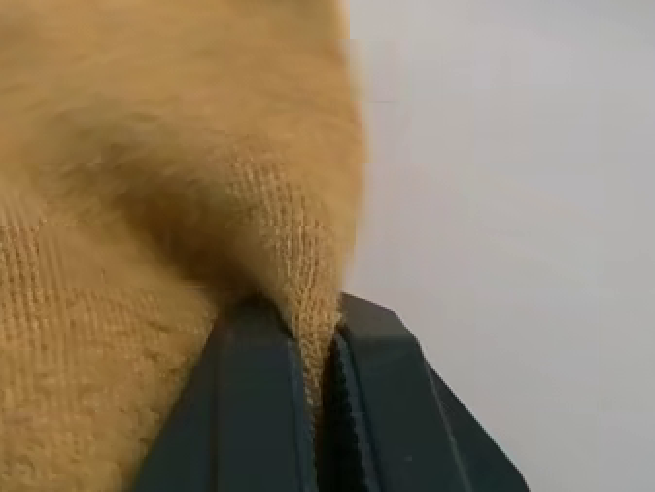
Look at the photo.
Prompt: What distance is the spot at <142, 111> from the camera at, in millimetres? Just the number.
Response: 112

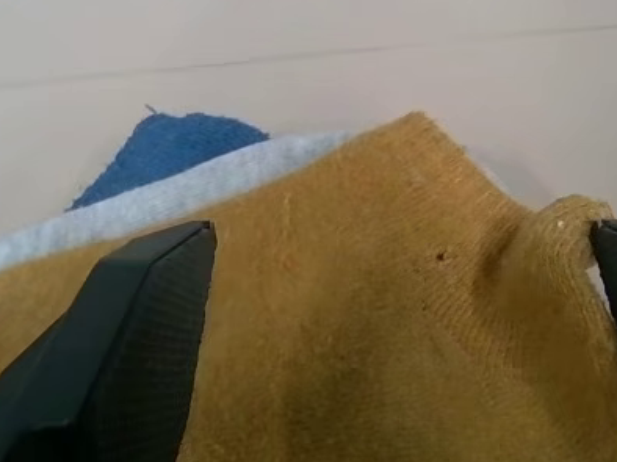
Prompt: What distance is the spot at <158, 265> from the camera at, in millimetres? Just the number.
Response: 81

